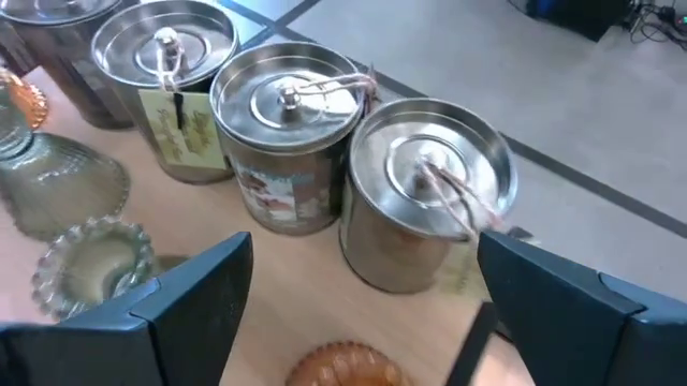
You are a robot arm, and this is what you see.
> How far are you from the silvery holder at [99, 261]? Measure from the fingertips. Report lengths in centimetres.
approx. 10.6 cm
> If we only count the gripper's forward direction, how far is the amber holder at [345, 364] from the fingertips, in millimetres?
approx. 46 mm
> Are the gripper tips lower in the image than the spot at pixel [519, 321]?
no
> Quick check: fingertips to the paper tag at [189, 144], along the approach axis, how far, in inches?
approx. 3.5 in
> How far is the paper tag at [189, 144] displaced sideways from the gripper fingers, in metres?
left 0.093 m
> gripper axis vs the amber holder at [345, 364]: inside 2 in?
no
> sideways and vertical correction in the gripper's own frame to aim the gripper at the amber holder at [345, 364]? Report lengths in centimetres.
left 0.9 cm, down 9.8 cm
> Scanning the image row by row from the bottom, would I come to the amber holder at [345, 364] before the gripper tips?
yes
